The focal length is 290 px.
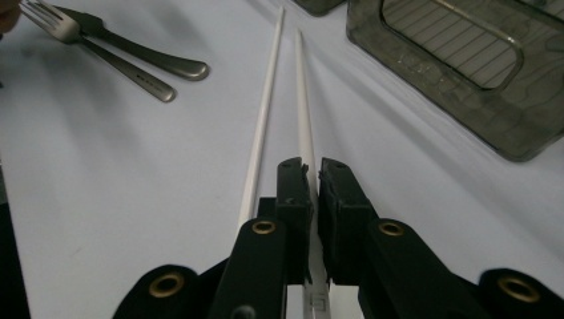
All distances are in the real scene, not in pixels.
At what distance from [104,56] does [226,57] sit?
10.8 cm

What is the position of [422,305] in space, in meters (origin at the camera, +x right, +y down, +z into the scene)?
(0.023, 0.024, 0.047)

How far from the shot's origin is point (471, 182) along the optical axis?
16.0 centimetres

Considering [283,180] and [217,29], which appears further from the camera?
[217,29]

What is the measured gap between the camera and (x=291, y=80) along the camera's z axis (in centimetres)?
21.3

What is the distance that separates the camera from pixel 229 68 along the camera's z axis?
0.744ft

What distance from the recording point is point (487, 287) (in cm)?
5.3

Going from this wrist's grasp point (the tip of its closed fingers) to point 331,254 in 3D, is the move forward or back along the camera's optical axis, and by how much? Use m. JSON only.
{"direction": "back", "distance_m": 0.038}

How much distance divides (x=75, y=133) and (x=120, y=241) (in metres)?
0.101

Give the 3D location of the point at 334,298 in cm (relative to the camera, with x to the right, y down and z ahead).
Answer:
(2.4, 6.4, 13.3)

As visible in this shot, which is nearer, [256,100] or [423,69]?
[423,69]

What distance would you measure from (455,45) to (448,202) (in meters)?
0.083

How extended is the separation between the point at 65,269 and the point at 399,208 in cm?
19.6

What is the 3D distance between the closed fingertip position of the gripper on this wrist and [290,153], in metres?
0.073

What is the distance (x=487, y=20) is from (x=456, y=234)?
0.103 meters

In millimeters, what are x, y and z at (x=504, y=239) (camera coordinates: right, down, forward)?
(113, 41, 145)

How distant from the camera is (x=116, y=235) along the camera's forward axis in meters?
0.174

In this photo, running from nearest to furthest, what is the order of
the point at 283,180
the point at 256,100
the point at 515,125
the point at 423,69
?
the point at 283,180 < the point at 515,125 < the point at 423,69 < the point at 256,100

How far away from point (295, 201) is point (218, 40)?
0.212 m

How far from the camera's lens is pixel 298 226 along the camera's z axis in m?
0.072

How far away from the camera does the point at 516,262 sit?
140mm

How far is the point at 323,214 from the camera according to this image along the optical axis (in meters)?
0.083

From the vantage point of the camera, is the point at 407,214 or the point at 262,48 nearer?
the point at 407,214

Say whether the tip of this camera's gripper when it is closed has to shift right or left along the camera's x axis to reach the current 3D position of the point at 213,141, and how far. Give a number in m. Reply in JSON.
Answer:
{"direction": "left", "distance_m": 0.055}

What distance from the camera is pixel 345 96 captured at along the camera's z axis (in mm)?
199

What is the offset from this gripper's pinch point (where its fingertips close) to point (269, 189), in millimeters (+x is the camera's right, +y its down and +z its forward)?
(-16, 12, 63)

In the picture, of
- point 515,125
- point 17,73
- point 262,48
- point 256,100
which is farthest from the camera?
point 17,73
